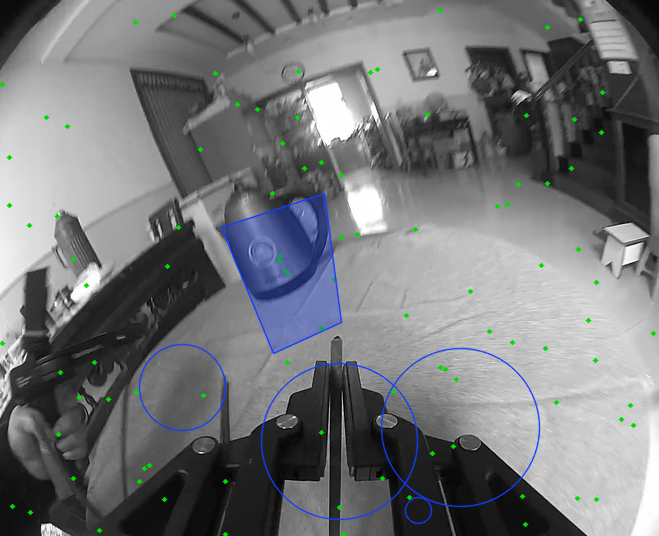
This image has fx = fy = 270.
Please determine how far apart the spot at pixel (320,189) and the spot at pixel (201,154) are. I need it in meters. 1.97
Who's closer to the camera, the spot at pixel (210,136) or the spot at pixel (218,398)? spot at pixel (218,398)
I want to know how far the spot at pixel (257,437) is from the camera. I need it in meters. 0.07
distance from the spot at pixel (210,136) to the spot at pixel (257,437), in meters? 3.17
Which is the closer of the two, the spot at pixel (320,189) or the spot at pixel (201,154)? spot at pixel (201,154)
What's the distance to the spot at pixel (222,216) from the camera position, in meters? 1.73
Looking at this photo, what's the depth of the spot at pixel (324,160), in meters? 4.25
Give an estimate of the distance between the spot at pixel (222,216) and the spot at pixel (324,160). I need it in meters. 2.97
